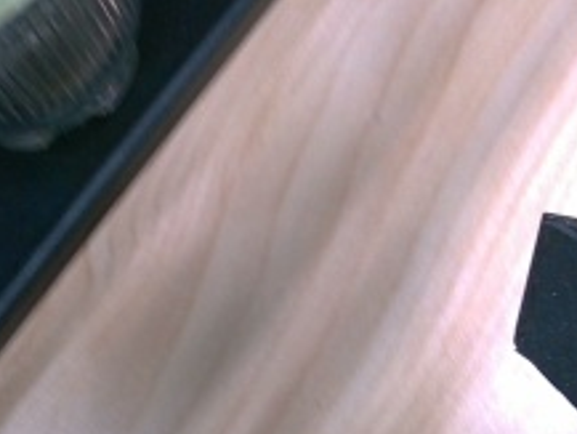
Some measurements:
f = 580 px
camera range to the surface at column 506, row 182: 0.16 metres
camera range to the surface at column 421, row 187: 0.17 metres
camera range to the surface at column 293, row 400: 0.15 metres
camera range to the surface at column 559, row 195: 0.16 metres
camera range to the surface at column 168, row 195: 0.17 metres
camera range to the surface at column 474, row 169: 0.17 metres
